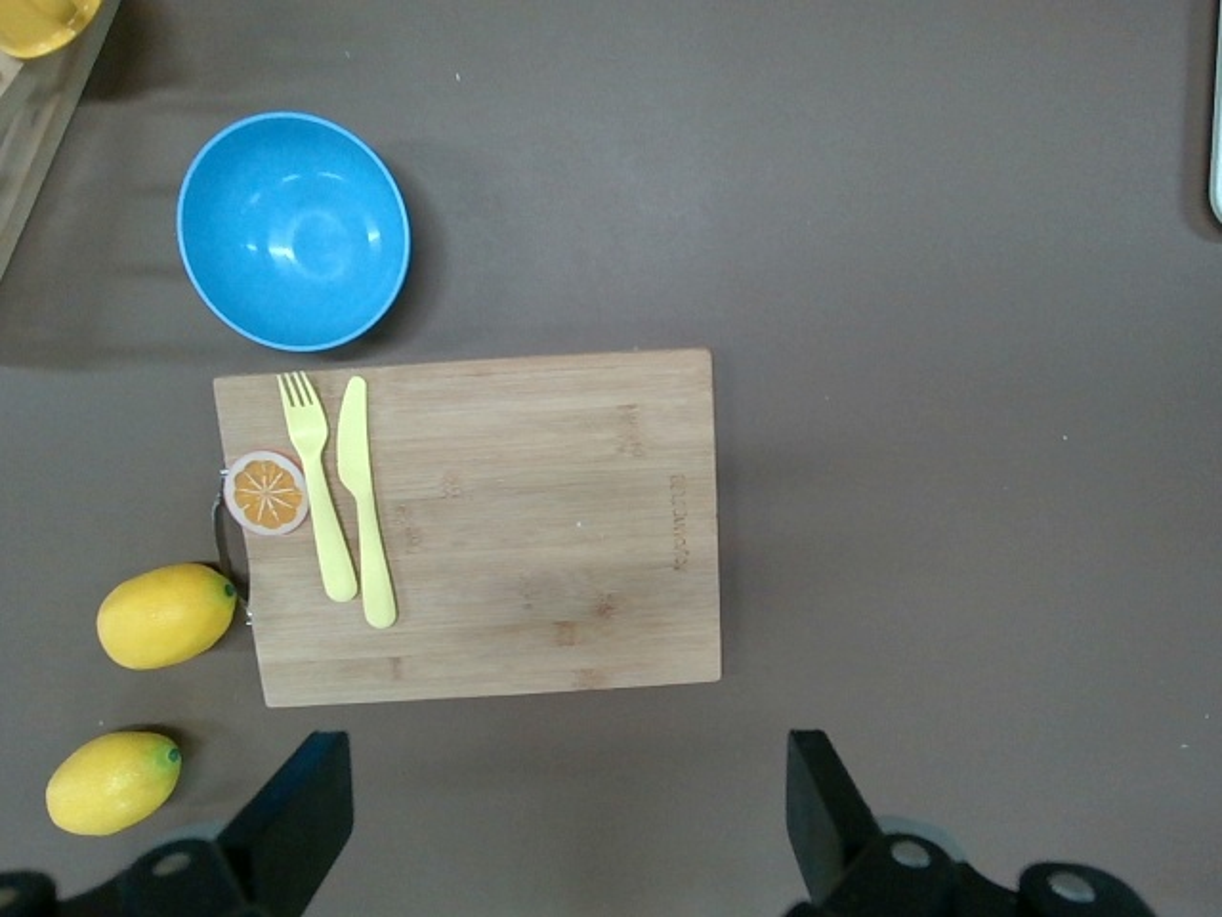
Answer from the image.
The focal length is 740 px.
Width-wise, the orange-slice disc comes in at 6 centimetres.
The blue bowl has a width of 13 centimetres.
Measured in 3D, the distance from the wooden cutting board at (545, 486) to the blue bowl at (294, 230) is 23 centimetres.
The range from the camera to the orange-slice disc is 49 centimetres.
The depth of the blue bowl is 46 centimetres.
